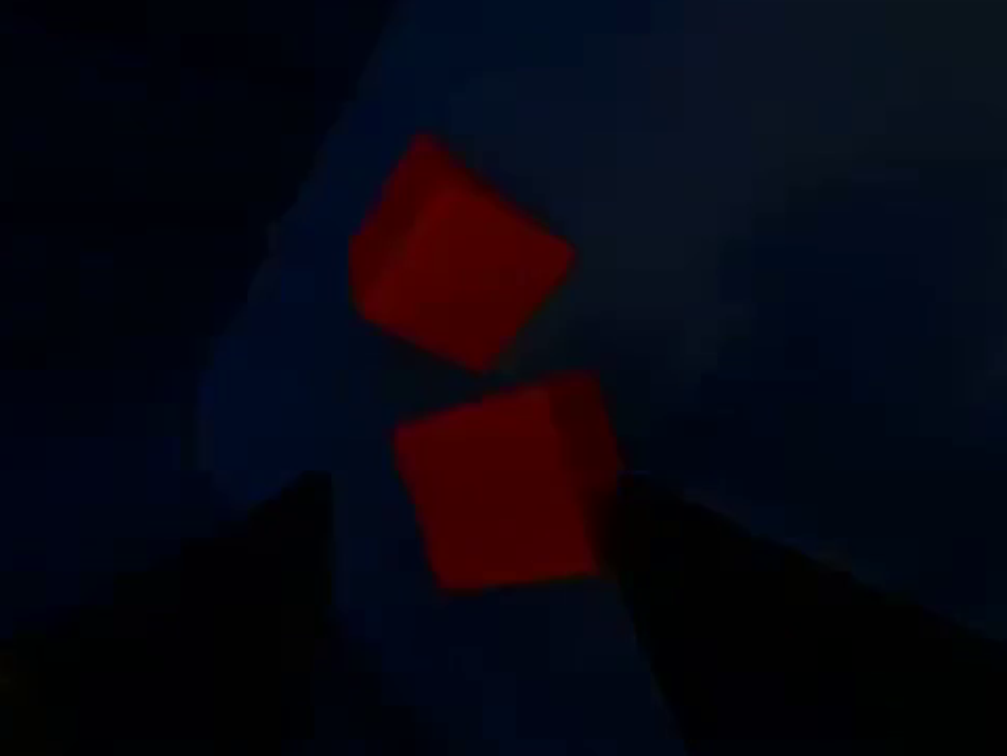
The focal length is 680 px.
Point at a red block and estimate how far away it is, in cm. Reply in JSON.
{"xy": [460, 263], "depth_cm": 10.7}
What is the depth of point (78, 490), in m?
0.147
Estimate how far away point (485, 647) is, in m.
0.133
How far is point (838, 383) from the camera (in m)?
0.098
